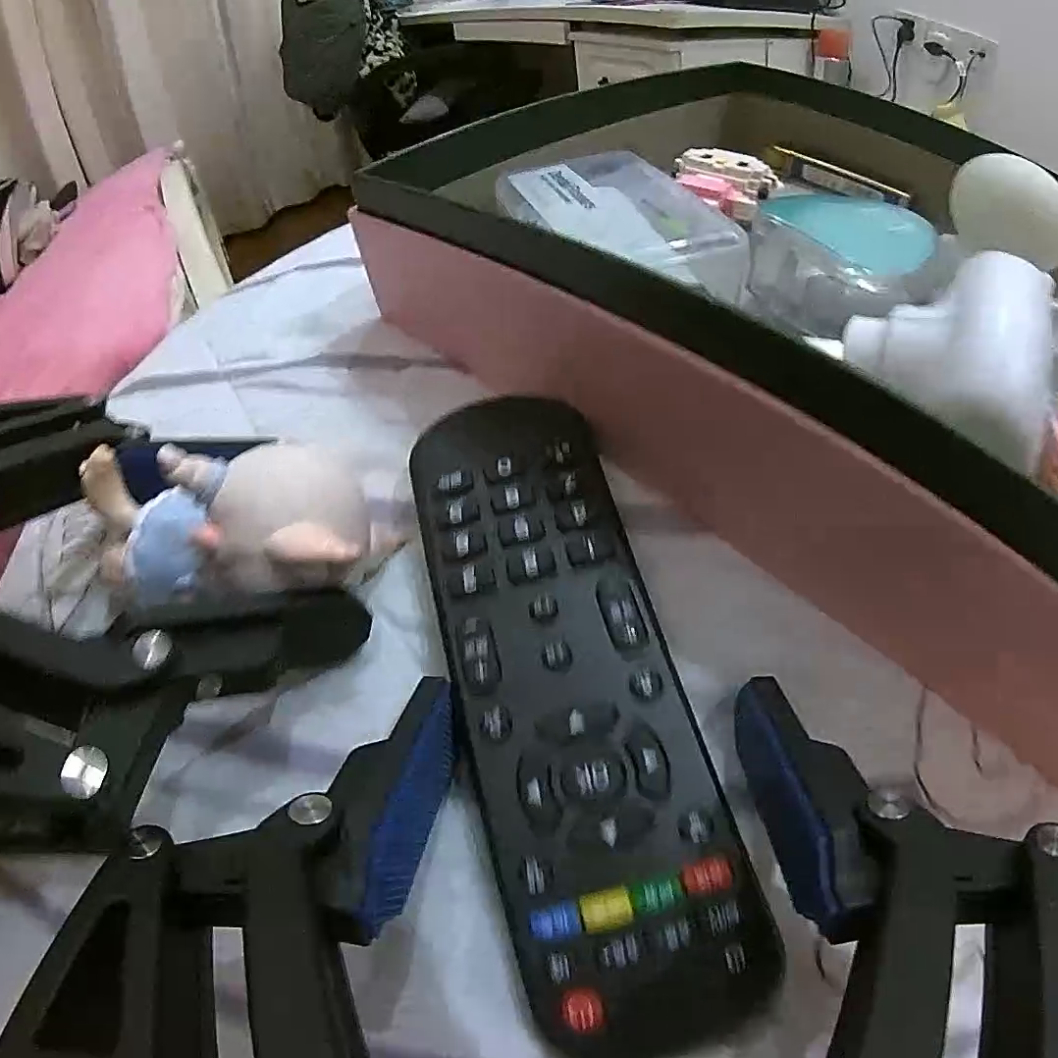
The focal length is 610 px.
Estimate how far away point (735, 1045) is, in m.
0.077
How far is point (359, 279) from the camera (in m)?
0.215
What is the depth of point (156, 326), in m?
0.499
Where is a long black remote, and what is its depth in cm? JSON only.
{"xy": [646, 940], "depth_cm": 8.3}
